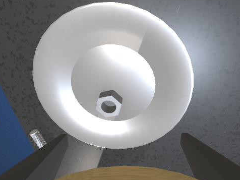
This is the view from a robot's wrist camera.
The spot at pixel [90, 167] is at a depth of 35.5 cm.
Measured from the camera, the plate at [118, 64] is 22.7 cm away.
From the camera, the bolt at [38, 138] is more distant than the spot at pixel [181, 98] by 7.3 cm.
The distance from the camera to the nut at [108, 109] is 25.6 cm.
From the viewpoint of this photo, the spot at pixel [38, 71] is 22.6 cm away.
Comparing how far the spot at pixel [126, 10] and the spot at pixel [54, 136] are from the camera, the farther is the spot at pixel [54, 136].
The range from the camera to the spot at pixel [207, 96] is 24.3 cm.
